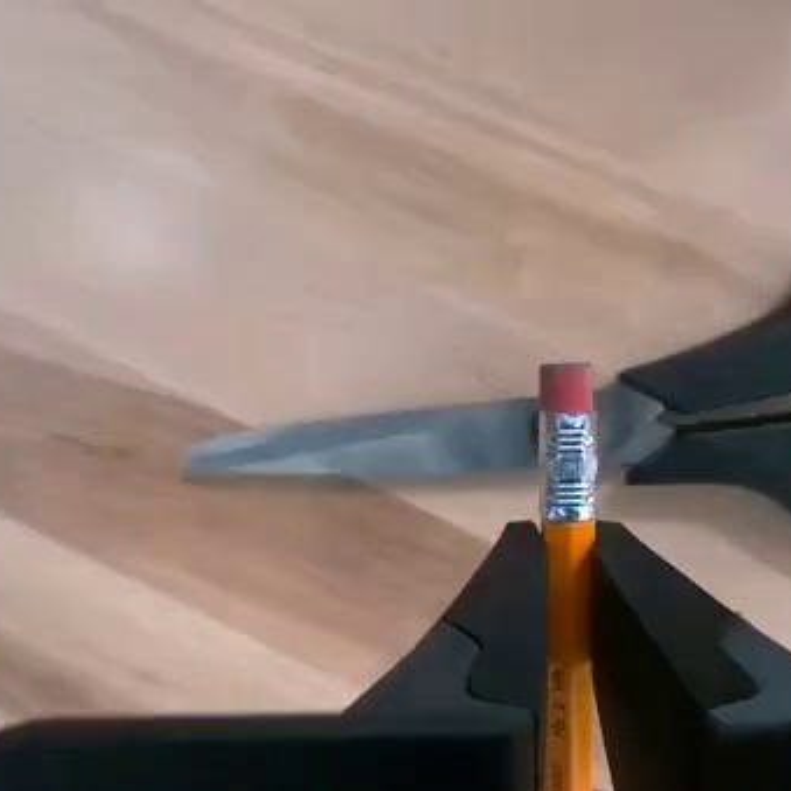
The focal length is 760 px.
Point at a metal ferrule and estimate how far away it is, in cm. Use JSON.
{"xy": [565, 442], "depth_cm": 10.2}
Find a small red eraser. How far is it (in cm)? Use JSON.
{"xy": [565, 393], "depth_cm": 10.4}
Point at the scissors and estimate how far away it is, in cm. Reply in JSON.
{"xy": [673, 435], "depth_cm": 15.2}
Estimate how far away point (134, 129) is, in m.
0.156
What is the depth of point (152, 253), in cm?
15.8
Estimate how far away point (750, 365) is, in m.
0.148
